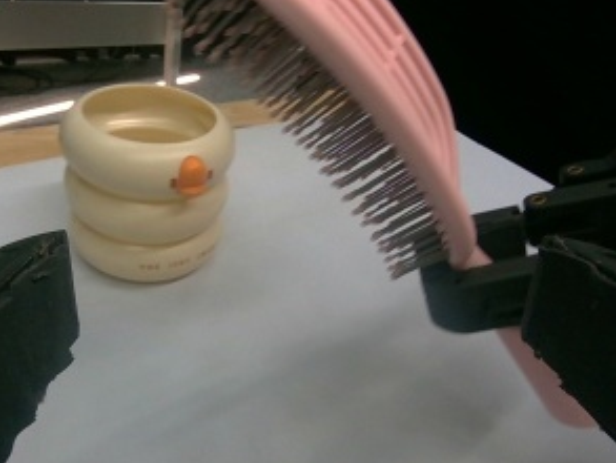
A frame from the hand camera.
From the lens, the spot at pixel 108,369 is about 9.2 inches away.
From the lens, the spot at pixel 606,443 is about 11.1 inches away.
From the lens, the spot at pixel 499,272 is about 6.1 inches away.
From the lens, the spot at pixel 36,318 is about 2.8 inches away.
